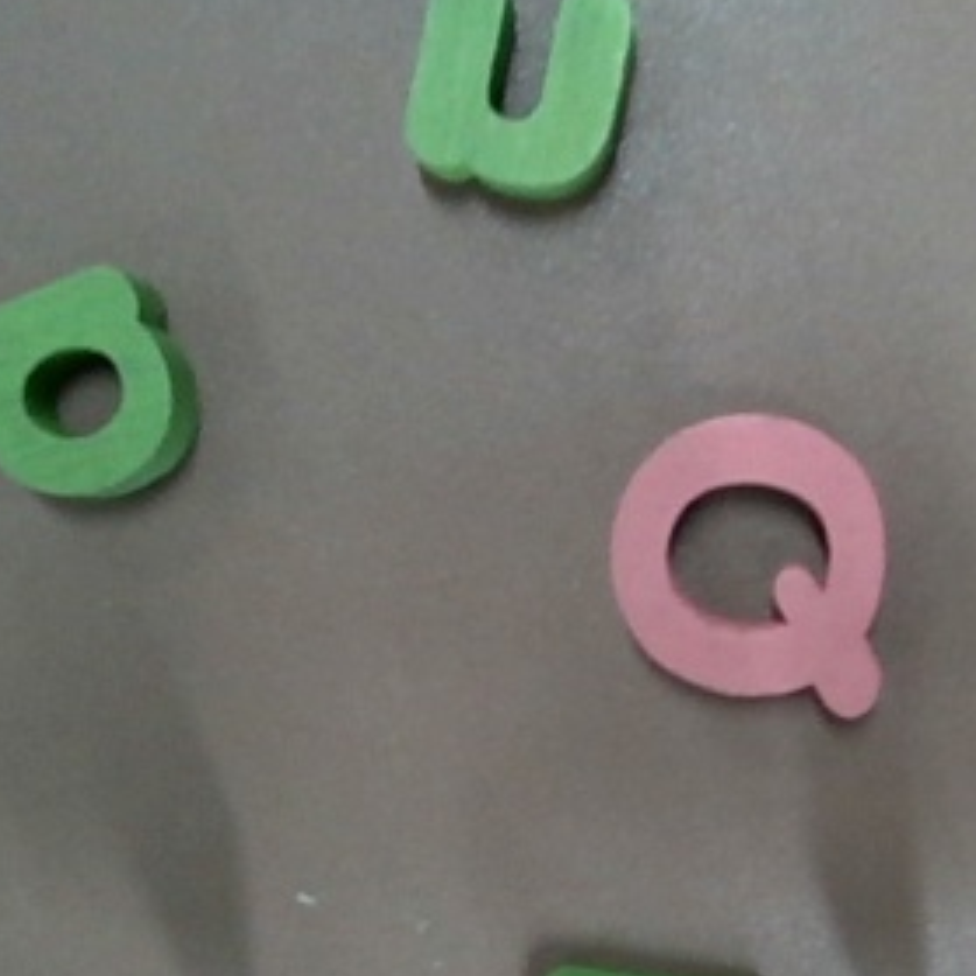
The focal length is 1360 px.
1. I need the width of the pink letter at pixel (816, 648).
31 mm
